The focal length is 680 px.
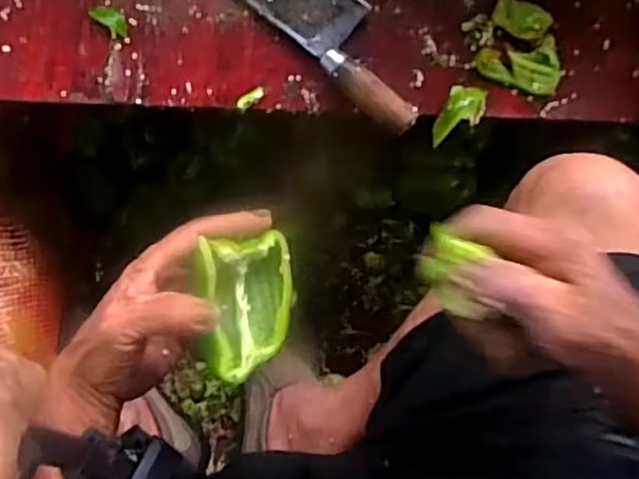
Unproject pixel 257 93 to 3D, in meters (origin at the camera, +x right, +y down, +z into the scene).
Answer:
(-0.056, -0.125, 0.586)

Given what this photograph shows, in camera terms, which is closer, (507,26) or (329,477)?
(329,477)

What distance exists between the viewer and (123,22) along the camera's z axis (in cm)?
58.0

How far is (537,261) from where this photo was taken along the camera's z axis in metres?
0.38

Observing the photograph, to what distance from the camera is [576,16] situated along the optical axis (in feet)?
2.03

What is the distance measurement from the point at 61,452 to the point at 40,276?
371 mm

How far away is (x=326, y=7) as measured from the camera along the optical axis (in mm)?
594

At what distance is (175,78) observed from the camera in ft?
1.92

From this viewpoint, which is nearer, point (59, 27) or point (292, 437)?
point (59, 27)

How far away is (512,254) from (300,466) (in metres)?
0.25

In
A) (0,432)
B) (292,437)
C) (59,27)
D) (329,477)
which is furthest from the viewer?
(292,437)

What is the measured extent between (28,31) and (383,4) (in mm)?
313

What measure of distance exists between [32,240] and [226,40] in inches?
12.26

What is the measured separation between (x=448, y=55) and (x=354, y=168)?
208 mm

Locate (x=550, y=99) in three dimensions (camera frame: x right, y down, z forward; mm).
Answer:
(192, -118, 611)

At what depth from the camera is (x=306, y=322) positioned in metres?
0.84

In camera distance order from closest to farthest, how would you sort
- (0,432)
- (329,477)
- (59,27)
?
(0,432)
(329,477)
(59,27)

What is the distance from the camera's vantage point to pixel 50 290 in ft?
2.34

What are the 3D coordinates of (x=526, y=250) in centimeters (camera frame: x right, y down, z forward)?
(10.9, 0.7, 38.1)

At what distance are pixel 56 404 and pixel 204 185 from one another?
43.2 cm

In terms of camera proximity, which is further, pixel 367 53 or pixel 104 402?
pixel 367 53

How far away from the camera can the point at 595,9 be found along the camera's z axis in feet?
2.04

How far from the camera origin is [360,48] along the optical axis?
602mm
